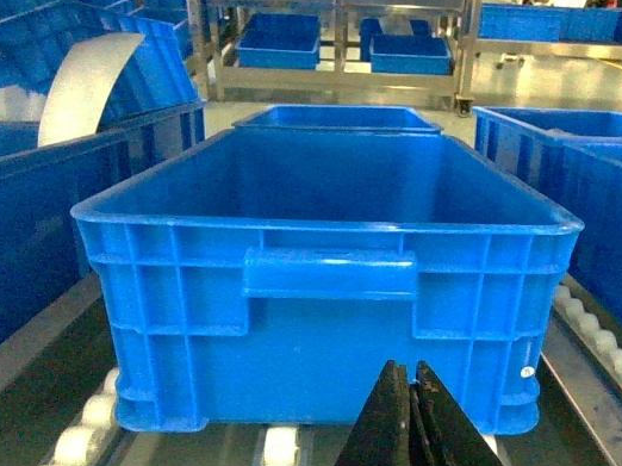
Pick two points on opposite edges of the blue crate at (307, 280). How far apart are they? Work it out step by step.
Real span ≈ 28.8 cm
Endpoints: (101, 279), (556, 282)
Span in the image = sqrt((556 - 101)^2 + (282 - 279)^2) = 455 px
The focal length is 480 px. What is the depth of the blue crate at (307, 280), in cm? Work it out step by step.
Depth = focal length * real span / span in the image = 480 * 28.8 / 455 = 30.4 cm
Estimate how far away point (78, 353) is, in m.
0.449
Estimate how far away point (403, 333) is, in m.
0.316
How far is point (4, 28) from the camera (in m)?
0.649
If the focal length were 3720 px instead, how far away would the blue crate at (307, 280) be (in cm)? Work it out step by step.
Depth = focal length * real span / span in the image = 3720 * 28.8 / 455 = 235.5 cm
